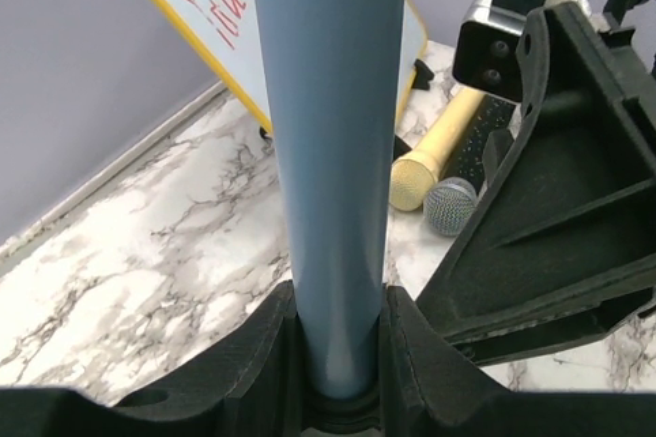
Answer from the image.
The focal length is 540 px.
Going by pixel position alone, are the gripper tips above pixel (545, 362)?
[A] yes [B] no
A
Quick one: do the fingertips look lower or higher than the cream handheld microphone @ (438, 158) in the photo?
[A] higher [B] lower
B
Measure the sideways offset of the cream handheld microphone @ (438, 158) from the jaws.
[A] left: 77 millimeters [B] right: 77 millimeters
B
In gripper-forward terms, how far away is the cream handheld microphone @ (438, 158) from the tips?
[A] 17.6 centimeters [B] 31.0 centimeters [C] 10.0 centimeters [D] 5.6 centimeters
B
